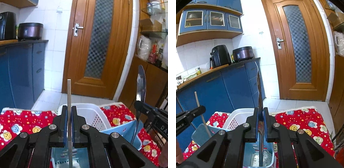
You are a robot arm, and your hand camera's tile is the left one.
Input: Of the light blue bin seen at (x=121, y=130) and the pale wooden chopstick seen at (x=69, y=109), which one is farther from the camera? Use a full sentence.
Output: In this photo, of the pale wooden chopstick seen at (x=69, y=109) and the light blue bin seen at (x=121, y=130), the more distant one is the light blue bin.
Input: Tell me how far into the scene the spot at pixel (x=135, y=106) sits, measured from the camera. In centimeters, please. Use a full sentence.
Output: The distance between the lens and the spot at pixel (x=135, y=106) is 17.5 centimeters.
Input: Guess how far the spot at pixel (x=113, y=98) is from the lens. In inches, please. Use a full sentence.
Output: The estimated depth of the spot at pixel (x=113, y=98) from the camera is 61.4 inches.
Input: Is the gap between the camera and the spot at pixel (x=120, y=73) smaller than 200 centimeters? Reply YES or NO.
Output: YES.
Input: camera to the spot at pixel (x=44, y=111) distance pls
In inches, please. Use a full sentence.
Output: The distance from the camera to the spot at pixel (x=44, y=111) is 12.0 inches.
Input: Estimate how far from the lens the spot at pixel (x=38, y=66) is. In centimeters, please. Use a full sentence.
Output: The depth of the spot at pixel (x=38, y=66) is 103.7 centimeters.
